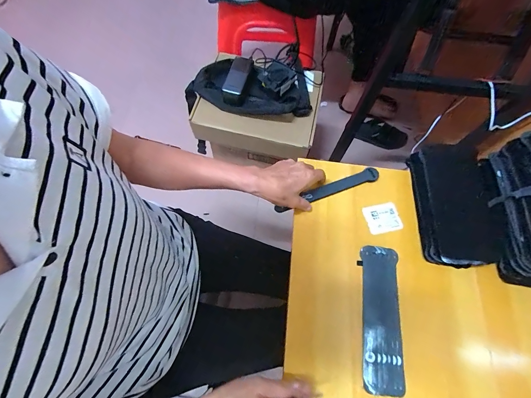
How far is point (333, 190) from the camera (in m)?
0.465
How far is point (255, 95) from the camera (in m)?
0.699
